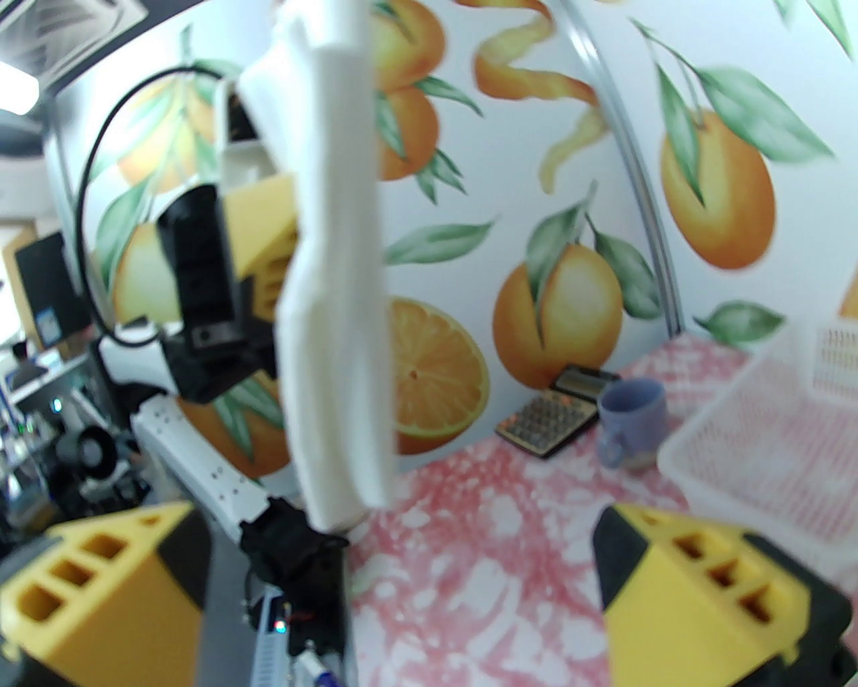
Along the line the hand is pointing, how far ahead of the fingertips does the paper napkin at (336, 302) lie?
0.043m or so.
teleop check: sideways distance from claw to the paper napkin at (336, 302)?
Roughly 0.019m to the left for the paper napkin at (336, 302).
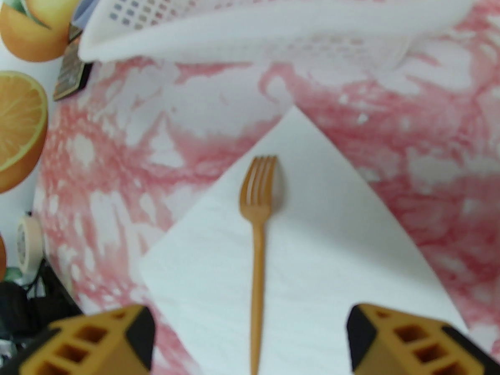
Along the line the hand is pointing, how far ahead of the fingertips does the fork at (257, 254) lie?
0.089m or so.
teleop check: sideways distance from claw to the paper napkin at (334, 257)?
Roughly 0.050m to the right for the paper napkin at (334, 257).
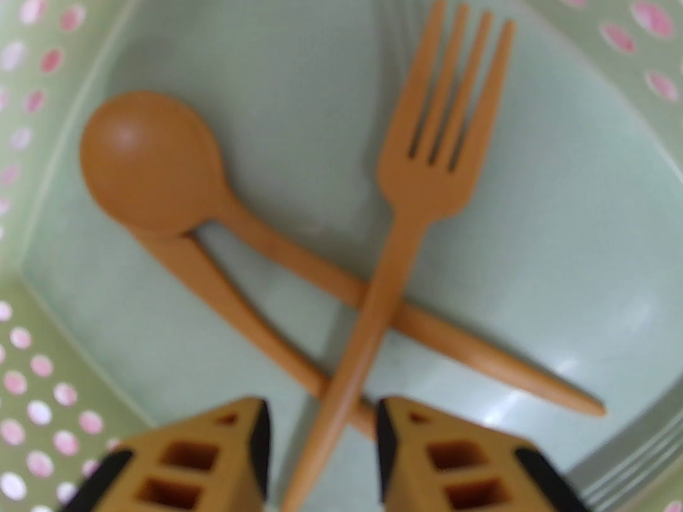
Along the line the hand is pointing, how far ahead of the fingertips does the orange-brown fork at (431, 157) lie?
0.032m or so.
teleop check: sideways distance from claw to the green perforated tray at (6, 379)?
Roughly 0.117m to the left for the green perforated tray at (6, 379).
